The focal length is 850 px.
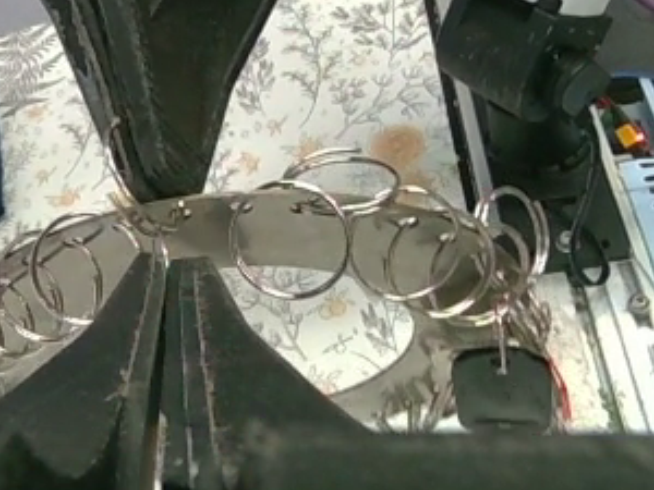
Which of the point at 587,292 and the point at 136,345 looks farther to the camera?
the point at 587,292

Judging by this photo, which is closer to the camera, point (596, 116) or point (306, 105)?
point (596, 116)

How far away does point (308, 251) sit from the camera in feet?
0.544

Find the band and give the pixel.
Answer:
(234, 218)

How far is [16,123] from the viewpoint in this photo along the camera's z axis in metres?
0.738

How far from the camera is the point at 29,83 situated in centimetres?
76.4

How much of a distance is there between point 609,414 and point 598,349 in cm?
3.9

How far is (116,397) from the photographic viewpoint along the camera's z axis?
0.274 ft

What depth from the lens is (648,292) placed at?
54.5 cm

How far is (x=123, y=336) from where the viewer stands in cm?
10.1

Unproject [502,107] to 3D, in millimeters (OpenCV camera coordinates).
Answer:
(109, -88, 555)

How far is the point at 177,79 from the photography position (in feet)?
0.522

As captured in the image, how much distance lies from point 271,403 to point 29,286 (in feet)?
0.322

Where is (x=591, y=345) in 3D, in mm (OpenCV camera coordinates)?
(152, 57, 535)

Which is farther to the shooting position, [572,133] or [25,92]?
[25,92]

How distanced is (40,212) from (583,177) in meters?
0.410

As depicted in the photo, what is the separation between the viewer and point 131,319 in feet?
0.355

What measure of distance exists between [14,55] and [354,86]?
0.352 m
